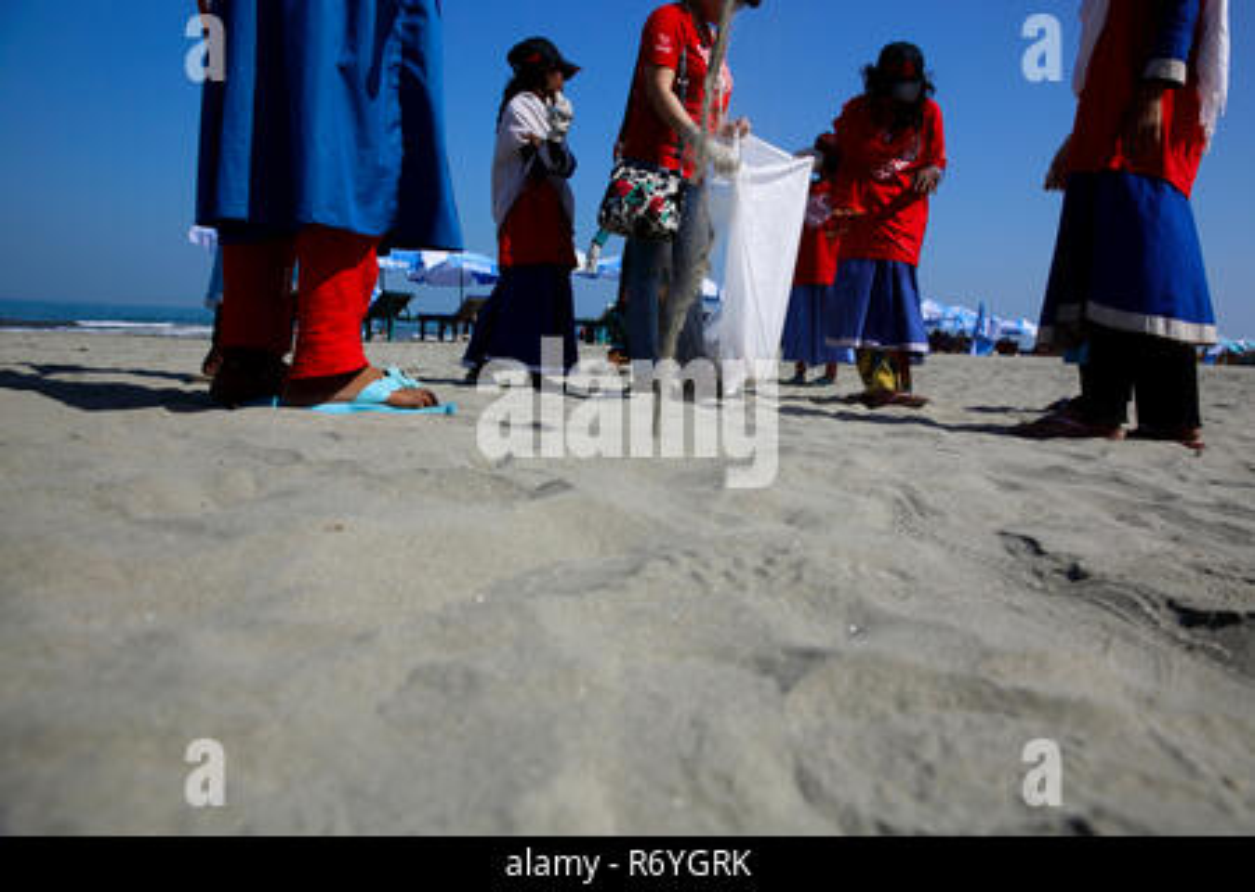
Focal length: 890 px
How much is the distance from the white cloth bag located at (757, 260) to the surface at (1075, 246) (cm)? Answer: ~122.8 centimeters
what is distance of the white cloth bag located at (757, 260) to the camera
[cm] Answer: ~357.2 centimeters
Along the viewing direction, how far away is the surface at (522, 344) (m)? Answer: ~3.478 meters
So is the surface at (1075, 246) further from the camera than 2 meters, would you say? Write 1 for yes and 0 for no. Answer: 1
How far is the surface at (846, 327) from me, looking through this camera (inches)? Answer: ~146.1 inches
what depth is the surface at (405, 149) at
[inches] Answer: ~93.6 inches
